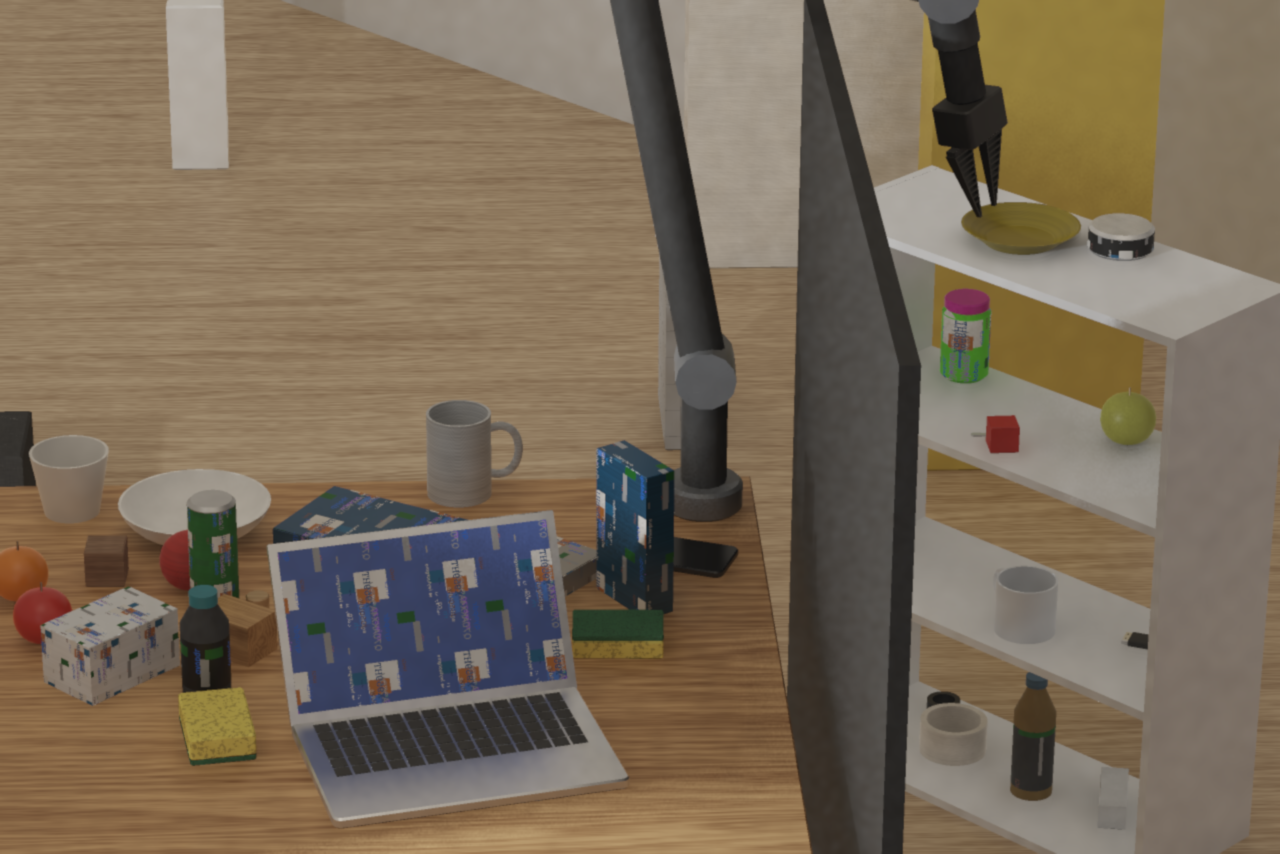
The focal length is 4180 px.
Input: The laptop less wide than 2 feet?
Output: Yes
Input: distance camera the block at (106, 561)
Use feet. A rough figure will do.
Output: Approx. 15 feet
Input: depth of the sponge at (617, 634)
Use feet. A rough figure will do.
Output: Approx. 15 feet
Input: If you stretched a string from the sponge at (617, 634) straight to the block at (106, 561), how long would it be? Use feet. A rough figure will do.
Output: Approx. 2 feet
